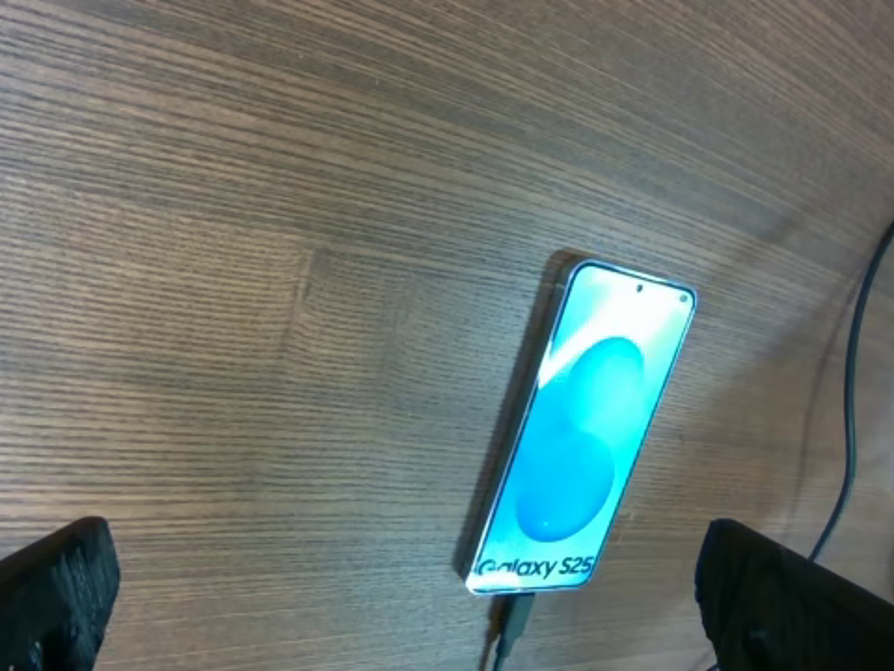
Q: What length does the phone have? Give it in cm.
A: 14.4
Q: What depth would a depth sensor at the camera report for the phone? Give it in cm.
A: 23.4
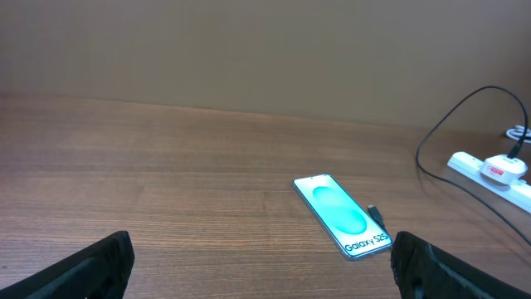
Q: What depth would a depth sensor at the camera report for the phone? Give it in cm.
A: 32.5
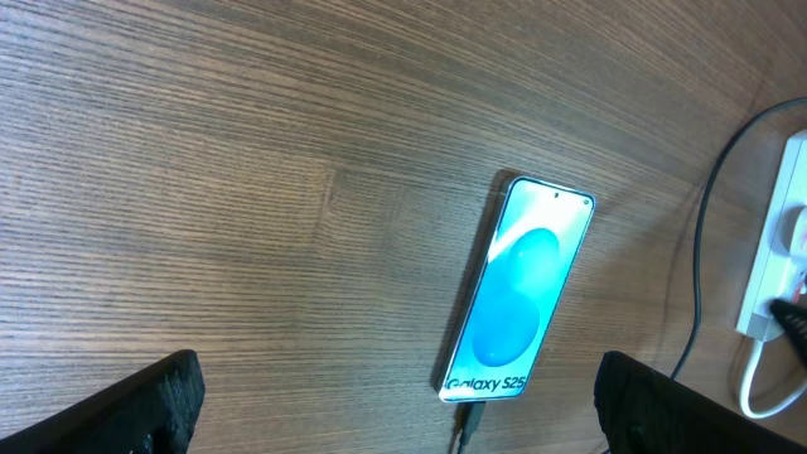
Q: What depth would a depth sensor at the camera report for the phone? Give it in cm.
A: 23.4
